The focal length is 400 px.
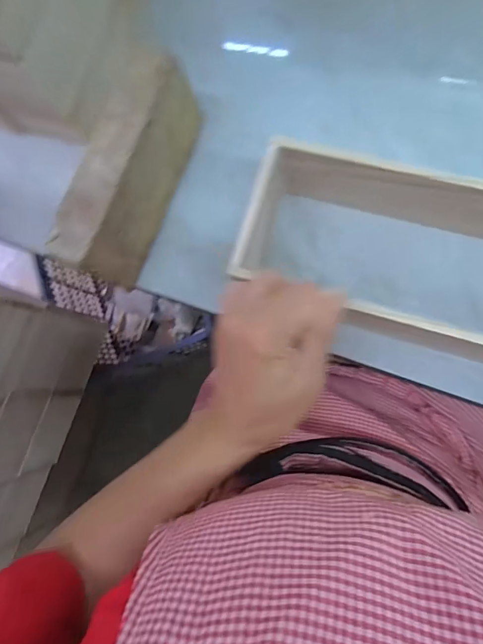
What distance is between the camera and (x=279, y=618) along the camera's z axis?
0.530 ft

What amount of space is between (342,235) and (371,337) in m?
0.11

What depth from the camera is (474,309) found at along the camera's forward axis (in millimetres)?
380

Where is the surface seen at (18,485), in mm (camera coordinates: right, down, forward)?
(-329, 241, 584)

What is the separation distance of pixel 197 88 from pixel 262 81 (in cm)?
7.2

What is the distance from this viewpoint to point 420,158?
412 millimetres

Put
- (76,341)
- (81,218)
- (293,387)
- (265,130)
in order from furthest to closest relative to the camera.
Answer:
1. (76,341)
2. (265,130)
3. (81,218)
4. (293,387)

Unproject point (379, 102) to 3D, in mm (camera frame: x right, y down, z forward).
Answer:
(147, -233, 422)

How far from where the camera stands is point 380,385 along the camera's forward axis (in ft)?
1.54

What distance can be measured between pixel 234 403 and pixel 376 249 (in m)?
0.24

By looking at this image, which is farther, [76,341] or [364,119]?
[76,341]

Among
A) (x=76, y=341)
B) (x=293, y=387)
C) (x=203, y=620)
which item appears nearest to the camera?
(x=203, y=620)

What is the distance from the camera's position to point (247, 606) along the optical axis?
0.551 feet

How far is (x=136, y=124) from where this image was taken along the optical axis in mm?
341

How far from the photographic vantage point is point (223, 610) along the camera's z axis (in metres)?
0.17

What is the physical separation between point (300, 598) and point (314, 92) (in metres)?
0.46

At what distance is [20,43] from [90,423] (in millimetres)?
991

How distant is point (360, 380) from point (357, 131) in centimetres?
27.6

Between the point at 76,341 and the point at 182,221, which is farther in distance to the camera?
the point at 76,341

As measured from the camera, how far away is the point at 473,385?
0.38m

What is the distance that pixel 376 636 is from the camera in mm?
163

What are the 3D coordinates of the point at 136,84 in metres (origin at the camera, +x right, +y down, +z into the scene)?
(-0.090, -0.205, 0.342)

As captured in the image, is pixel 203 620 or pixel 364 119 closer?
pixel 203 620
